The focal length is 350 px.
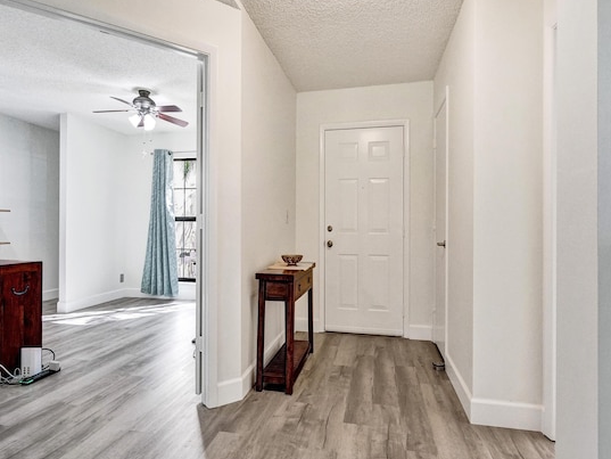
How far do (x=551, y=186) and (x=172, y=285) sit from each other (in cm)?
489

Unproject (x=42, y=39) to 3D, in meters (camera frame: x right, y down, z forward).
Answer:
(-2.04, -1.48, 2.76)

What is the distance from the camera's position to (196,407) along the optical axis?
2.13 meters

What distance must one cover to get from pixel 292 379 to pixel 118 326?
2.53m

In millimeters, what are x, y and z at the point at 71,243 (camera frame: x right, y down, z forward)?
(-3068, 177, 4659)

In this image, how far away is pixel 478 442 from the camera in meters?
1.75

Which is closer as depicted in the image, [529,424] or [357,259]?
[529,424]

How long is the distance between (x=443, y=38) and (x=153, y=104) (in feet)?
9.39

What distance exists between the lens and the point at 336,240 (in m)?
3.59

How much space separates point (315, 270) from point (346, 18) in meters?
2.23

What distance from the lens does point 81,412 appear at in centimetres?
207

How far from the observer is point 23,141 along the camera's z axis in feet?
15.9

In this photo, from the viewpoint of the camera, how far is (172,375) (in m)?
2.60

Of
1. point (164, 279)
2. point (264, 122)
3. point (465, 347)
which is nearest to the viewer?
point (465, 347)

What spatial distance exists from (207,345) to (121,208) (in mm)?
4283

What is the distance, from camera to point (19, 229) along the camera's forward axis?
4769 mm

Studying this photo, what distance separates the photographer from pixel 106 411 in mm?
2082

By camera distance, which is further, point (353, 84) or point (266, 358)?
point (353, 84)

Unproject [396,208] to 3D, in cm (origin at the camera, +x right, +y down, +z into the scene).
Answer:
(90, -20, 346)

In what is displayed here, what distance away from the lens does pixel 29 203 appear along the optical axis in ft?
16.1

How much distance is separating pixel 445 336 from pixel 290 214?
5.69 feet

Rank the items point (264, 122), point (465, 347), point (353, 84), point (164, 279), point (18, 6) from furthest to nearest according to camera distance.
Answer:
point (164, 279) > point (353, 84) > point (264, 122) > point (465, 347) > point (18, 6)

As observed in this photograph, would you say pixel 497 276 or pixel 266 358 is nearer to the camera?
pixel 497 276
